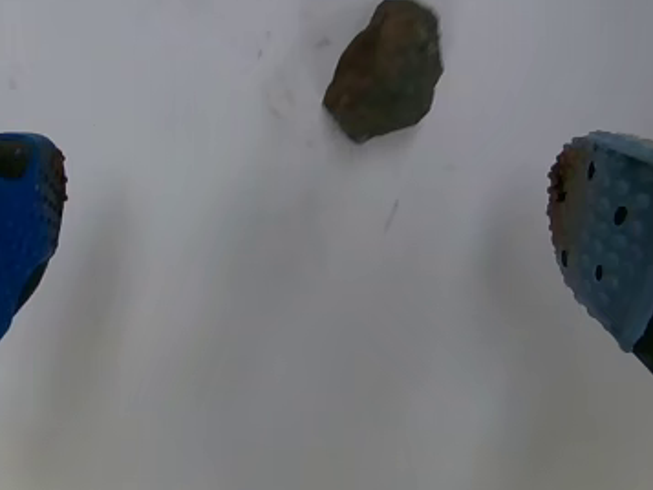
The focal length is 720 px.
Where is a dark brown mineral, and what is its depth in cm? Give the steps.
Position in the image: (386, 75)
Edges: (346, 134), (434, 17)
Size in pixels = sqrt((434 - 346)^2 + (134 - 17)^2) = 146 px
Physical size: about 2.8 cm
Depth = focal length * physical size / size in pixels = 720 * 2.8 / 146 = 13.8 cm
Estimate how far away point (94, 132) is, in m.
0.159
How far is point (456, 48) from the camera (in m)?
0.149
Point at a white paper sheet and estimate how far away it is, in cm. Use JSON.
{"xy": [304, 359], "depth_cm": 17.1}
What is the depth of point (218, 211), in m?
0.162
